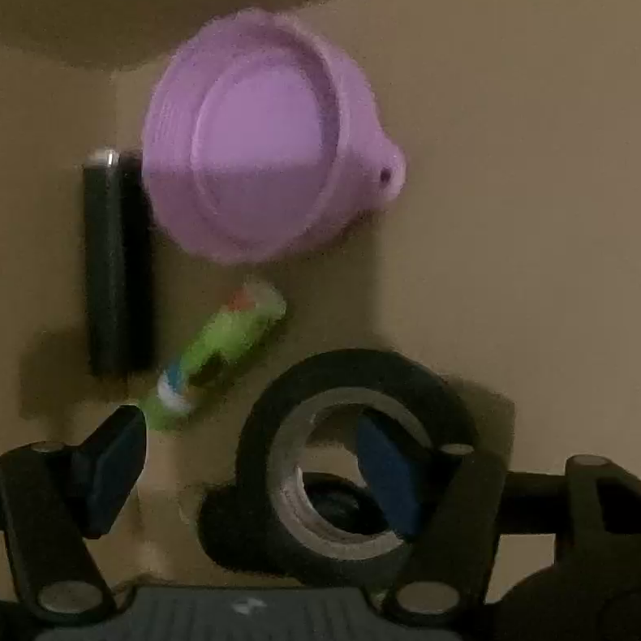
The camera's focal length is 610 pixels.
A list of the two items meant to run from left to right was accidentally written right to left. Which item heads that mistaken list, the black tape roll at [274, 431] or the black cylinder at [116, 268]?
the black tape roll
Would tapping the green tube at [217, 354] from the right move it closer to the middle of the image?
no
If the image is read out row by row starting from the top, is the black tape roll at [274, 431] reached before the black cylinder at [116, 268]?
no
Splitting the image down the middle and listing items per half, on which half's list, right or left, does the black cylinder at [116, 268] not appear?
right
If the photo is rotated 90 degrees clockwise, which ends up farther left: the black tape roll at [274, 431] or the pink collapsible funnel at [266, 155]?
the black tape roll
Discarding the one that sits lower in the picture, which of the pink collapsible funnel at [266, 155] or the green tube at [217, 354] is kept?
the pink collapsible funnel
